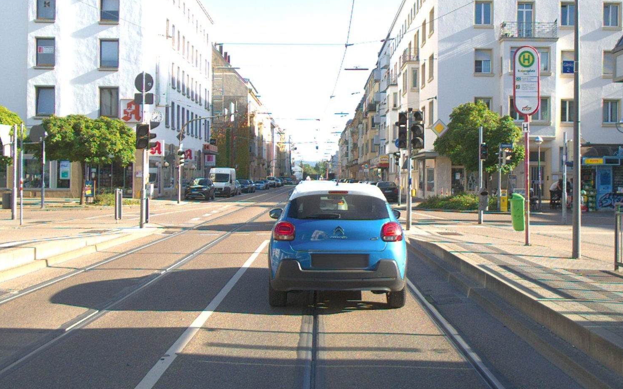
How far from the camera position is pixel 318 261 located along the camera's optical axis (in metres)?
7.65

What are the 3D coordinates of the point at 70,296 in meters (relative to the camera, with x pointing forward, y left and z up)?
(9.04, 3.15, -1.27)

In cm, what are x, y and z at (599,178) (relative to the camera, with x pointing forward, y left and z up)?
(3664, -1584, 82)

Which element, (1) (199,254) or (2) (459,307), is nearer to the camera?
(2) (459,307)

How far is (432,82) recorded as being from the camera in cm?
4828

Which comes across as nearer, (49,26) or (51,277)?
(51,277)

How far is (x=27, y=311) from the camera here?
26.4 ft

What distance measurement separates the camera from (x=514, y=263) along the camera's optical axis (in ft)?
31.6

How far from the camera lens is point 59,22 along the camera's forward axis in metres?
46.4

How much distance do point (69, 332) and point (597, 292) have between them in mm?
5559

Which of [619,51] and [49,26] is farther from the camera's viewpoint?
[49,26]

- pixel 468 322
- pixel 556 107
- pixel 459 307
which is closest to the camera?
pixel 468 322

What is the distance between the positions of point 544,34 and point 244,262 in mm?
39852

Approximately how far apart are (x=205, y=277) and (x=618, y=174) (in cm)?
3250

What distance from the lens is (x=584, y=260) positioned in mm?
10798

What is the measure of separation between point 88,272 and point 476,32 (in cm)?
3999

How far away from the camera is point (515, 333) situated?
22.4ft

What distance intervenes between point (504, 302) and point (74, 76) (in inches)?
1727

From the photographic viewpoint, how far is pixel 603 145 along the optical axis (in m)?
37.8

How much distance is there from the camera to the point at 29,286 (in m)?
9.86

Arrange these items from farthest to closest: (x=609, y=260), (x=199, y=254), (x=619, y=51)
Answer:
(x=199, y=254) → (x=609, y=260) → (x=619, y=51)

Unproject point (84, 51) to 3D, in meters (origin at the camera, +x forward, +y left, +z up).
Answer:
(46.62, 15.49, 9.29)

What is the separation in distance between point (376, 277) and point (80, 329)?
10.5 ft
